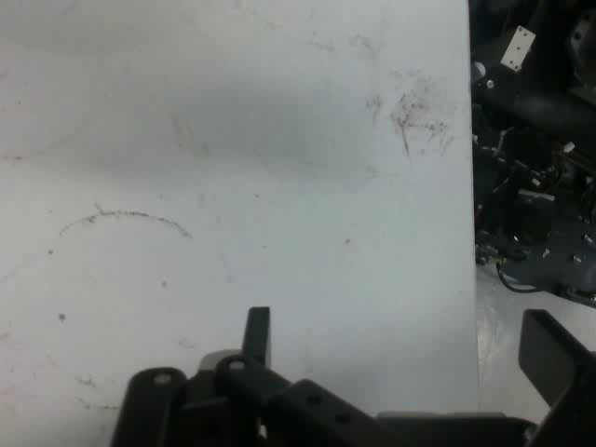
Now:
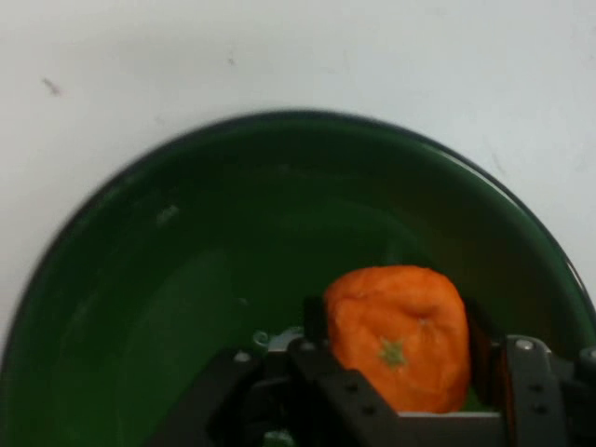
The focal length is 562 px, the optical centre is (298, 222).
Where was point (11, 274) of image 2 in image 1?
out of view
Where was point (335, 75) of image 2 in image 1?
out of view
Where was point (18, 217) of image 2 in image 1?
out of view
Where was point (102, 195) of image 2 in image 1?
out of view
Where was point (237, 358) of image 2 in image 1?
on the gripper
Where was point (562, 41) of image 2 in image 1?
out of view
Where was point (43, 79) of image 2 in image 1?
out of view
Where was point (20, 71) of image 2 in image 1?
out of view
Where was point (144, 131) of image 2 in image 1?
out of view
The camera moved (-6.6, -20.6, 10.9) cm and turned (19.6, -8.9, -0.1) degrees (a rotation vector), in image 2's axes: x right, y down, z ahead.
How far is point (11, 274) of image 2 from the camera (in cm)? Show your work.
Match in image 1: out of view, so can't triangulate
Estimated depth ≈ 24.7 cm
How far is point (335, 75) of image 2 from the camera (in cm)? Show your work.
Match in image 1: out of view, so can't triangulate
Estimated depth ≈ 25.6 cm
